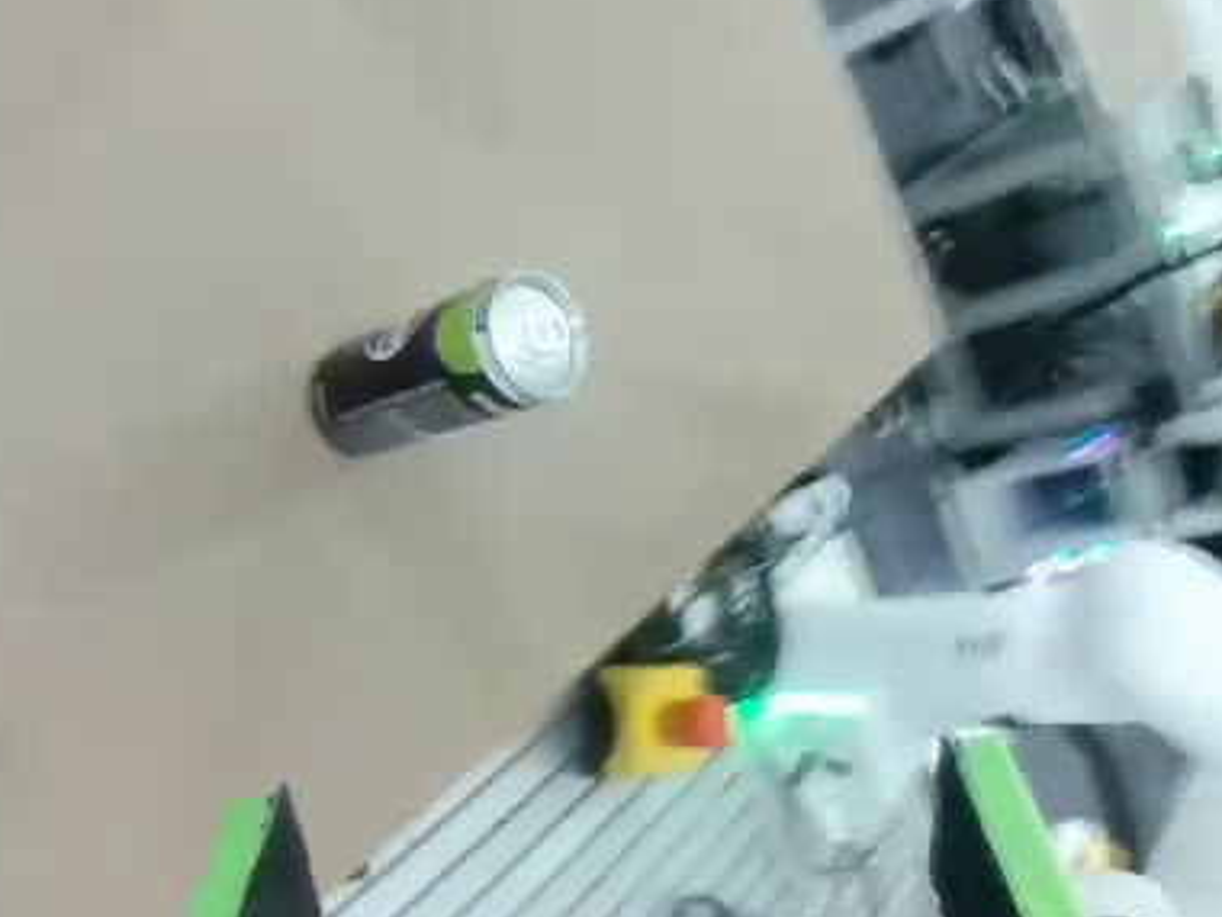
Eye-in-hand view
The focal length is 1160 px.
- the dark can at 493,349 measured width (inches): 2.1
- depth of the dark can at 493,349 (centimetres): 46.6
